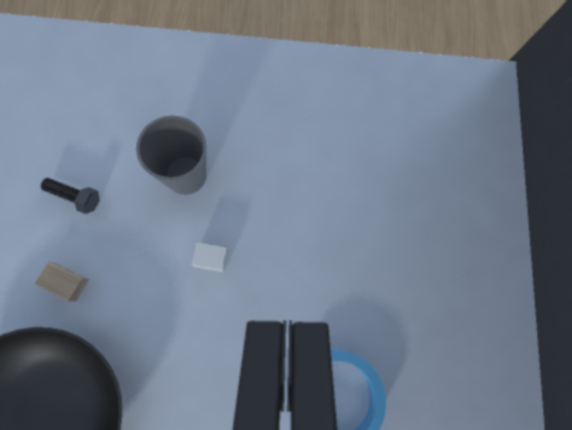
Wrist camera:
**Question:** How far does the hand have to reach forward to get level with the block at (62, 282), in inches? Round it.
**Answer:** About 8 in.

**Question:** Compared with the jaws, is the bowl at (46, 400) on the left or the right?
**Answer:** Left.

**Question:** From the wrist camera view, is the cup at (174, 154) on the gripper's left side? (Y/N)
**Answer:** Y.

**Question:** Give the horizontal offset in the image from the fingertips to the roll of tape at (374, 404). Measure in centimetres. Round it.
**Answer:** 8 cm to the right.

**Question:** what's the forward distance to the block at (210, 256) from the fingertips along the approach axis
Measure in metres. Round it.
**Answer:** About 0.23 m.

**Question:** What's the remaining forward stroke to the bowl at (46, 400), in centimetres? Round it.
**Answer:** About 13 cm.

